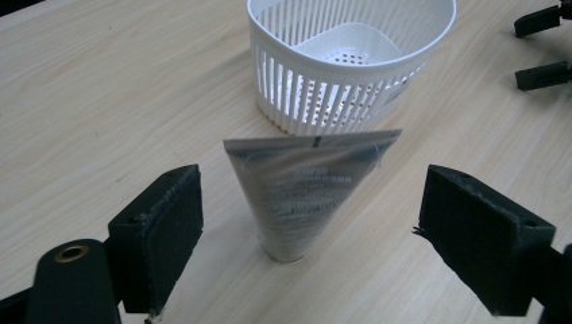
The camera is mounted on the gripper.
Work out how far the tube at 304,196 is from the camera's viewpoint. It's about 0.126 metres away.
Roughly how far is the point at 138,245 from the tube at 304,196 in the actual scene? The distance is about 0.074 metres.
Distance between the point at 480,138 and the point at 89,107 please My estimate is 0.375 metres.
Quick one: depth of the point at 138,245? About 0.064 metres.
